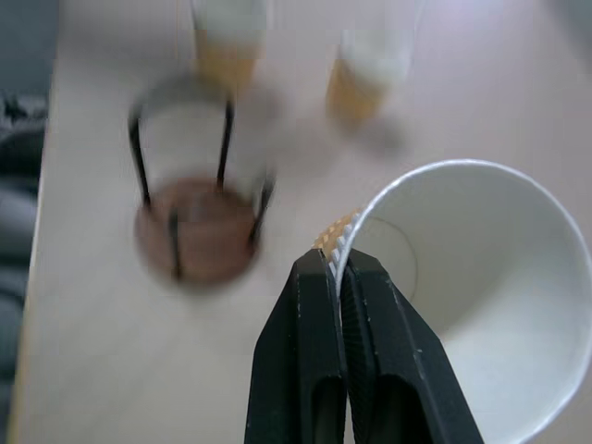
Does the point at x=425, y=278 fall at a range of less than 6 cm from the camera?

no

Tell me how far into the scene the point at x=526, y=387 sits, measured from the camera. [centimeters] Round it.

9 cm

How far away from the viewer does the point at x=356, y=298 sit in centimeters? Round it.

7 cm

